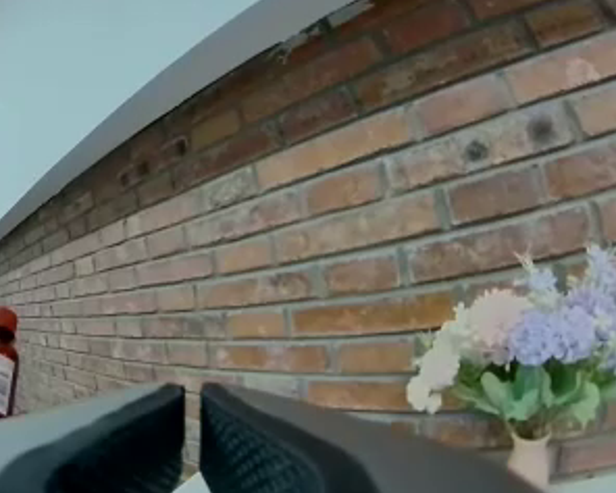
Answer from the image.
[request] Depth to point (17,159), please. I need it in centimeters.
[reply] 61.1
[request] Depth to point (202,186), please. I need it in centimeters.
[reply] 54.5
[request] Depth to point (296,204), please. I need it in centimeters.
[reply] 48.1
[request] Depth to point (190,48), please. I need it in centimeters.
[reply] 35.5
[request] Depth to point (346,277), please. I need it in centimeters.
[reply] 46.2
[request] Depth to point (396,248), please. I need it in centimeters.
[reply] 43.5
